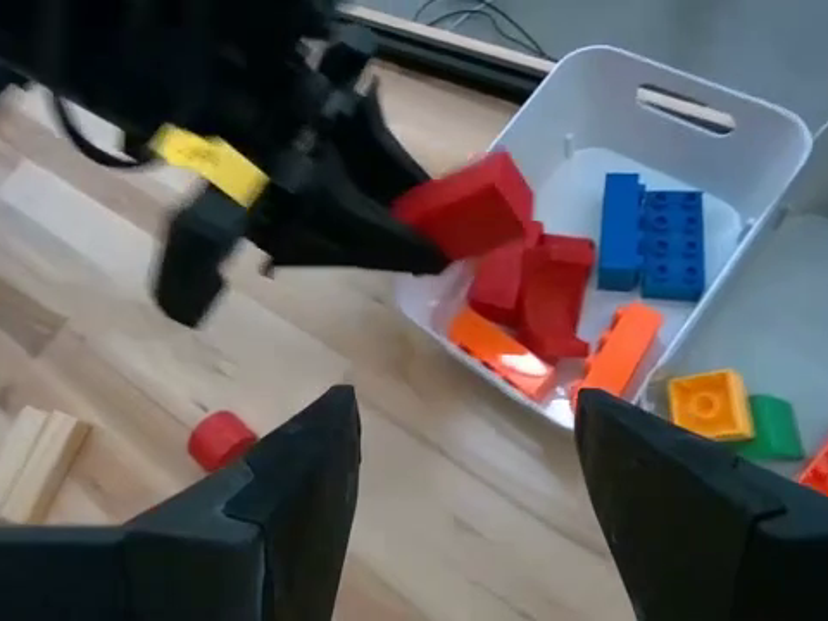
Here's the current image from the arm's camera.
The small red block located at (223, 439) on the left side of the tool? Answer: Yes
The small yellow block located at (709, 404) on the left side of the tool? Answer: No
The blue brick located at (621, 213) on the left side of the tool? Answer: No
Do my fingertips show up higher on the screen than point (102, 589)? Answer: Yes
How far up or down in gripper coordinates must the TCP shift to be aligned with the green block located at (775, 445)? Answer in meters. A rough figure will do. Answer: 0.10 meters down
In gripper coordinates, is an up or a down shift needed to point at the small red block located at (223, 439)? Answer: Down
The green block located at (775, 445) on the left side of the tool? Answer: No
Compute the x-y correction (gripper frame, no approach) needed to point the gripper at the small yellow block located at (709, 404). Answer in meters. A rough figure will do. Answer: 0.14 meters to the right, 0.09 meters down
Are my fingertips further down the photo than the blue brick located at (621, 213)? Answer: Yes
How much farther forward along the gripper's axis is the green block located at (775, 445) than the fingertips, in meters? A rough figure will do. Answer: 0.14 meters
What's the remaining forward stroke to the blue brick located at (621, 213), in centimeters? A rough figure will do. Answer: 23 centimeters
